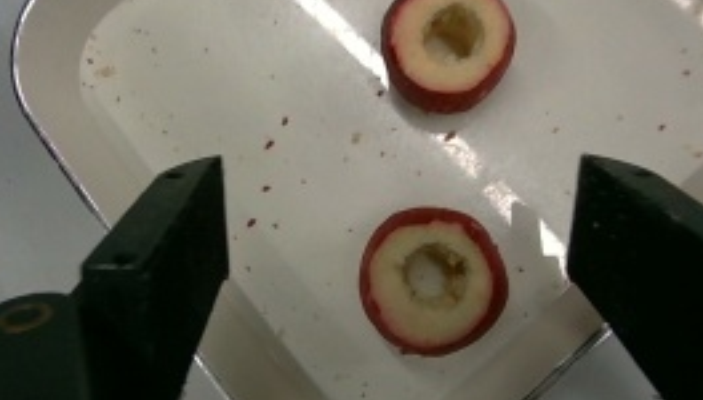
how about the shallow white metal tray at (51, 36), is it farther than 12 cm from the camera Yep.
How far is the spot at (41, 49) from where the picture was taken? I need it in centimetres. Around 14.7 cm.
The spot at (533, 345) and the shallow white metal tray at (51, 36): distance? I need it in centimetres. Around 14.1 cm.
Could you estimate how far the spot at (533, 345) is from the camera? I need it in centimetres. Around 12.5 cm.
